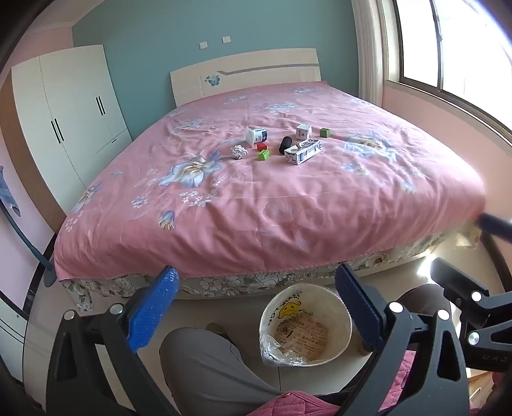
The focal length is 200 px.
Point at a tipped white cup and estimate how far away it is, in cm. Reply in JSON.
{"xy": [256, 135], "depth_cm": 65.2}
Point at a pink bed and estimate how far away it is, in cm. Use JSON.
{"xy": [287, 217], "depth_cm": 42.4}
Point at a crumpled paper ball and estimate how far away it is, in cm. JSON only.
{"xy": [240, 151], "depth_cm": 61.0}
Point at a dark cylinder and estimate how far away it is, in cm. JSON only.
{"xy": [285, 145], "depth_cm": 60.1}
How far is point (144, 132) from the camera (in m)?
1.291
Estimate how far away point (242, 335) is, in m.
0.696
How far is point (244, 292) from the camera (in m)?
0.552
